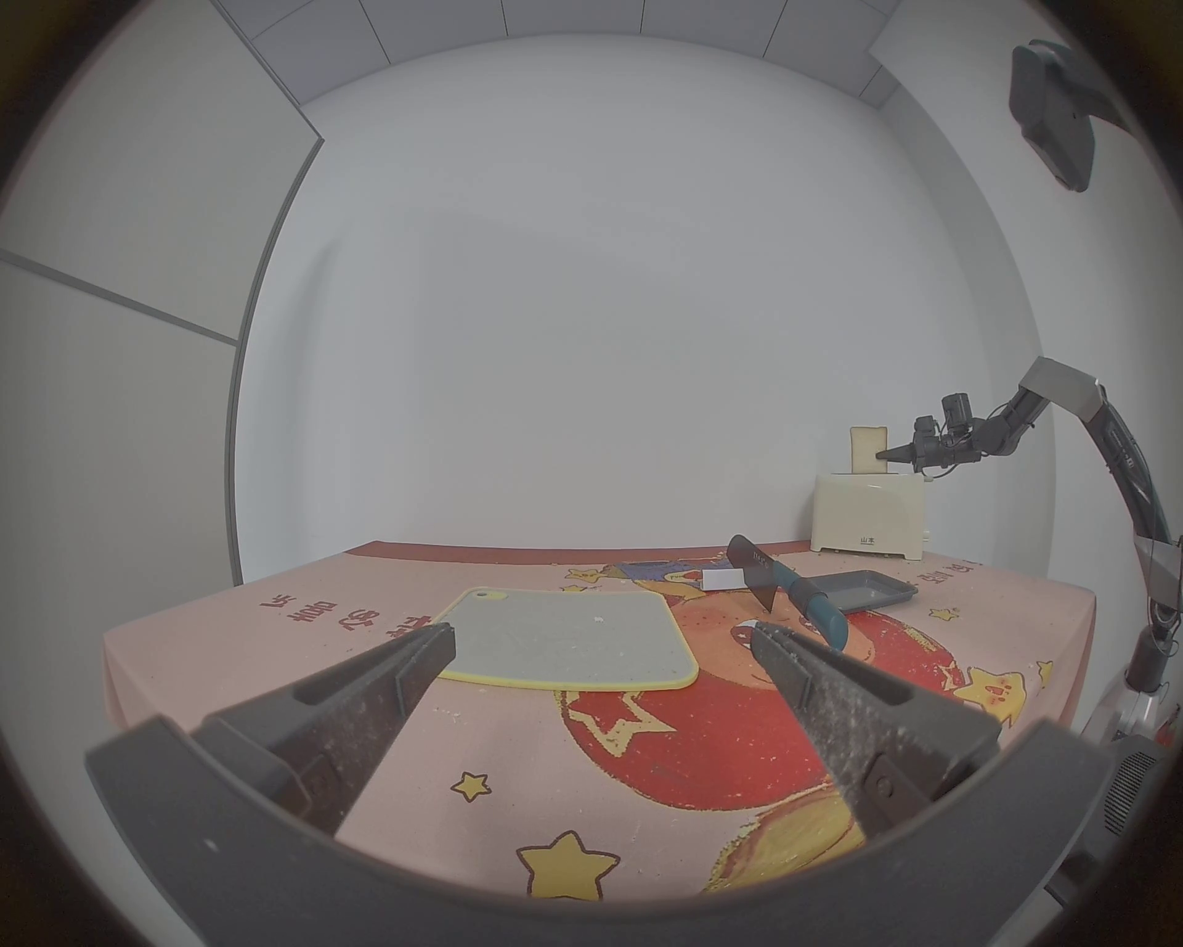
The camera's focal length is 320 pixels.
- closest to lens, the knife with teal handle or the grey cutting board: grey cutting board
